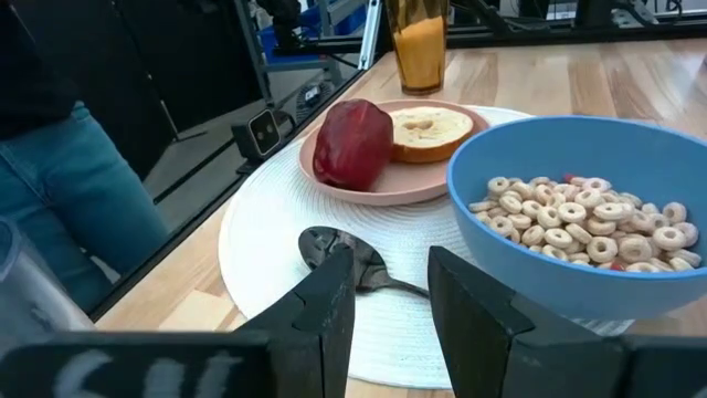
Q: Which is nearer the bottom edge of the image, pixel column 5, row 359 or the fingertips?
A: pixel column 5, row 359
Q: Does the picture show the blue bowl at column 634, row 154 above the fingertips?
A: yes
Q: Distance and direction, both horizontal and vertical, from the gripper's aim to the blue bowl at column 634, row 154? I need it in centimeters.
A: right: 17.6 / up: 0.2
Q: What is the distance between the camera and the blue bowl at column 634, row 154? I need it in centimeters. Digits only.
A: 23.6
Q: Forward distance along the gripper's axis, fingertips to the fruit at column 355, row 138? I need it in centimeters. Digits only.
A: 20.4
